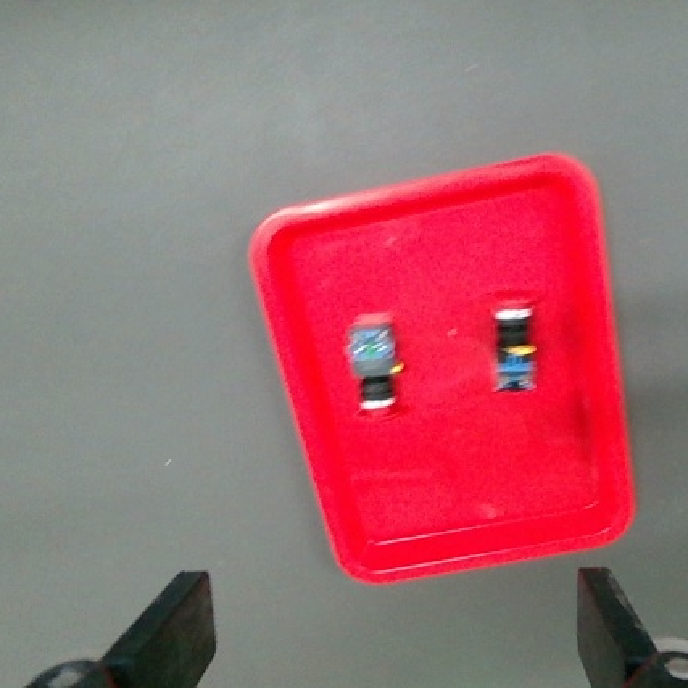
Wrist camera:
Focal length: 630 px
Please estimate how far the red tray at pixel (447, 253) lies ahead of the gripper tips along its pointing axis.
Roughly 34.9 centimeters.
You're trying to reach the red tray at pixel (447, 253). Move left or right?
Right, that's it.
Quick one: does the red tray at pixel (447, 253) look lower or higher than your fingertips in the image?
In the image, the red tray at pixel (447, 253) appears higher than the fingertips.
